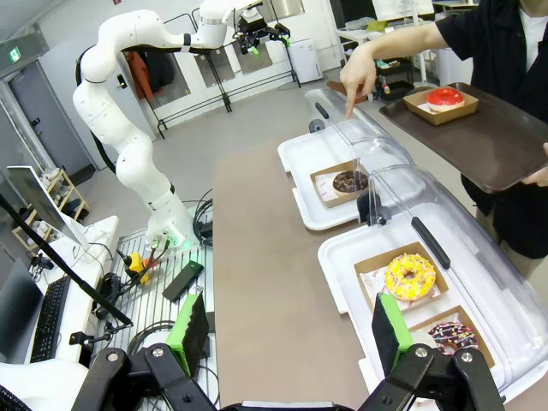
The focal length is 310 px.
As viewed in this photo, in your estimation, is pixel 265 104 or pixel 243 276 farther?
pixel 265 104

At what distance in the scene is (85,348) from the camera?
765 millimetres

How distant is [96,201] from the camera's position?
3371 millimetres

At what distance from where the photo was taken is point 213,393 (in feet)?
2.08

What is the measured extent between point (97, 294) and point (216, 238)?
0.35 meters

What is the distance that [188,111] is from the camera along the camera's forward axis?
4.23m

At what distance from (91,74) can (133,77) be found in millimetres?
3496

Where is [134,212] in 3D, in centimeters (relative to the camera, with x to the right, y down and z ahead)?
(-136.1, 0.3, 279.1)

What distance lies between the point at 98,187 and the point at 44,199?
318.5cm

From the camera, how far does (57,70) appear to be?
10.683 ft

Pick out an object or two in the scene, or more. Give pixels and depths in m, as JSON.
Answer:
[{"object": "chocolate donut", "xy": [350, 180], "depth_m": 0.784}]

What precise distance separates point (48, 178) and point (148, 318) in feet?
8.19

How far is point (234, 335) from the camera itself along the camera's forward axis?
1.912 ft

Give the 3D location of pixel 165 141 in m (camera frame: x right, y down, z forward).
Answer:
(-1.448, -0.941, 3.877)

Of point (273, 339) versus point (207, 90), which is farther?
point (207, 90)

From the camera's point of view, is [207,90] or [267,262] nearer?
[267,262]

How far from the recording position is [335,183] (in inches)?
31.30

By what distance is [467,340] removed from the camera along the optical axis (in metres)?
0.39
